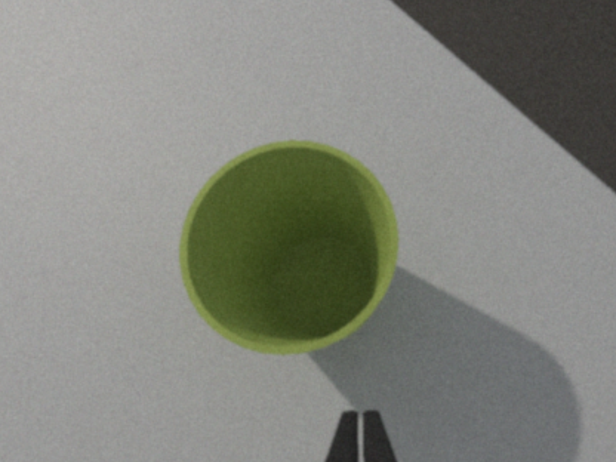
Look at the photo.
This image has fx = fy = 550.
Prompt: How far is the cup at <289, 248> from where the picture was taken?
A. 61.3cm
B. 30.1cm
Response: B

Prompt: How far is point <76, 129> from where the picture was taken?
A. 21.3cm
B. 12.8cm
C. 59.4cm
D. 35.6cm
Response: D

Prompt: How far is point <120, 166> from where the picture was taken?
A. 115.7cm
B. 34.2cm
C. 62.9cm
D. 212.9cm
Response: B

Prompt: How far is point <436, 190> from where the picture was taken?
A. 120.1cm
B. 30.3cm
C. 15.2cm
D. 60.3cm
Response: B

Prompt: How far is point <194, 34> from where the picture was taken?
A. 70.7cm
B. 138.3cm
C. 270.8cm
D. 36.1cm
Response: D

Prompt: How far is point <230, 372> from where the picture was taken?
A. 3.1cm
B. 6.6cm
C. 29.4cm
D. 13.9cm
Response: C

